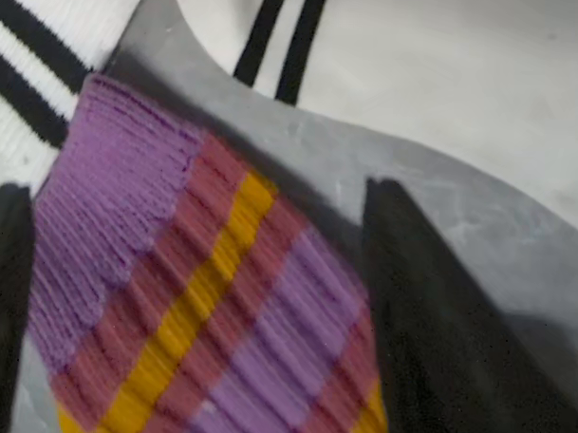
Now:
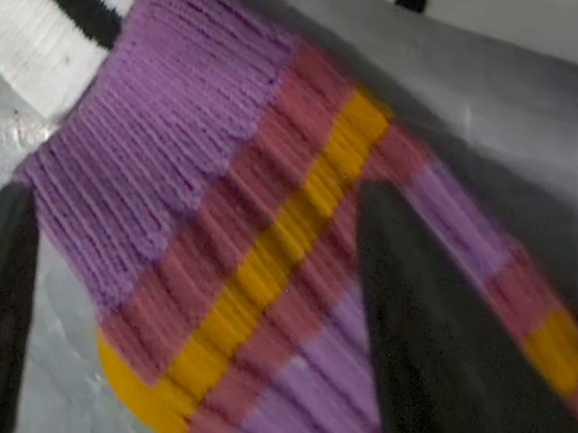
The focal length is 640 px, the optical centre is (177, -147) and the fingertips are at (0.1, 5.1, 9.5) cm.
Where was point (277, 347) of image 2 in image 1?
[190, 394]
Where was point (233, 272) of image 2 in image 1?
[153, 331]
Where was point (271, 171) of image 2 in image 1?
[186, 245]
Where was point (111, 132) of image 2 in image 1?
[61, 219]
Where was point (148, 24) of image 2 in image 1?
[86, 126]
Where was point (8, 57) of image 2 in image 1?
out of view
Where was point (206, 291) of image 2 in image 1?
[132, 349]
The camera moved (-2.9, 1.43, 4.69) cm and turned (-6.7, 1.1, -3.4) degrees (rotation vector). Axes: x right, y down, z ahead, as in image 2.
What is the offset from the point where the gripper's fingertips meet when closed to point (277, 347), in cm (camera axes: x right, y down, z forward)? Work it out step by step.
In image 1: (190, 394)
Lens distortion: small
Corrected for the turn = (190, 394) rotated by (6.7, -1.1, 3.4) degrees = (150, 276)
Shift in x = 150 − 277 = -127 px
Pixels from centre = 150 − 177 = -27 px
Depth = (focal length × move right − pixels from centre × move ahead) / shift = (640 × (-2.9) − (-27) × 4.69) / (-127) = (-1856 − (-126.63)) / (-127) = -1729.37 / (-127) = 13.6 cm
Right of the camera ≈ 2.1 cm
Down from the camera ≈ 9.8 cm
From the fingertips = (right, down, depth) − fingertips = (2.1, 9.8, 13.6) − (0.1, 5.1, 9.5) = (2.0, 4.7, 4.1) cm
Would closing now pinch that exact spot? no
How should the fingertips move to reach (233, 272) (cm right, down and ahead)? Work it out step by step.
In image 1: (153, 331)
Lens distortion: small
Corrected for the turn = (153, 331) rotated by (6.7, -1.1, 3.4) degrees = (119, 221)
Shift in x = 119 − 233 = -114 px
Pixels from centre = 119 − 177 = -58 px
Depth = (focal length × move right − pixels from centre × move ahead) / shift = (640 × (-2.9) − (-58) × 4.69) / (-114) = (-1856 − (-272.02)) / (-114) = -1583.98 / (-114) = 13.9 cm
Right of the camera ≈ 1.2 cm
Down from the camera ≈ 8.5 cm
From the fingertips = (right, down, depth) − fingertips = (1.2, 8.5, 13.9) − (0.1, 5.1, 9.5) = (1.1, 3.4, 4.4) cm
Would closing now pinch that exact spot? no
